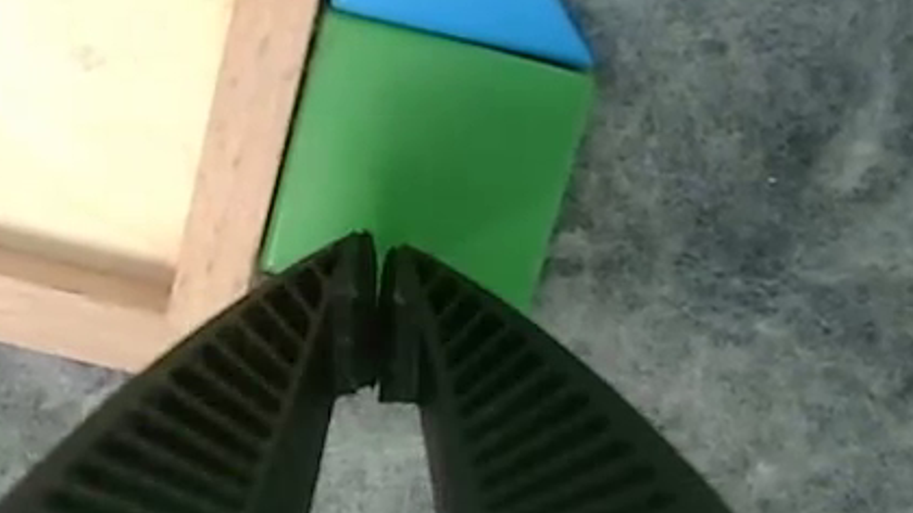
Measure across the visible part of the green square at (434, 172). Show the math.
True span ≈ 3.5 cm
Opposite edges: (291, 137), (559, 204)
Apparent span = sqrt((559 - 291)^2 + (204 - 137)^2) = 276 px
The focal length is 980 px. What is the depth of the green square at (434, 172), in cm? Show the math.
Distance from the camera = focal length * true span / apparent span = 980 * 3.5 / 276 = 12.4 cm
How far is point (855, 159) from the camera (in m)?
0.14
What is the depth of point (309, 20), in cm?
12.1
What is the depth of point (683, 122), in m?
0.14
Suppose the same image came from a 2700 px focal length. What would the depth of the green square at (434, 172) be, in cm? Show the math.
Distance from the camera = focal length * true span / apparent span = 2700 * 3.5 / 276 = 34.2 cm
